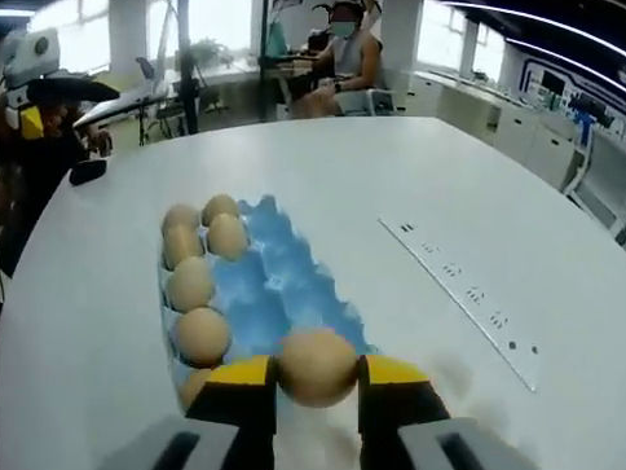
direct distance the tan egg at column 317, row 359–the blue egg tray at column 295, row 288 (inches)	5.4
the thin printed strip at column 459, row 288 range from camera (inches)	10.7
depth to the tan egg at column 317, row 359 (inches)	4.0
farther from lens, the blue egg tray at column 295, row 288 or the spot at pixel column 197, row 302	blue egg tray at column 295, row 288
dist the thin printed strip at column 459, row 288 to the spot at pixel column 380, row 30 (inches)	169.4
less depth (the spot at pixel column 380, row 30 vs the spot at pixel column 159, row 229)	spot at pixel column 159, row 229
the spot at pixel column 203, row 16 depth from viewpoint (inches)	110.9
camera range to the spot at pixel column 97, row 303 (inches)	8.7
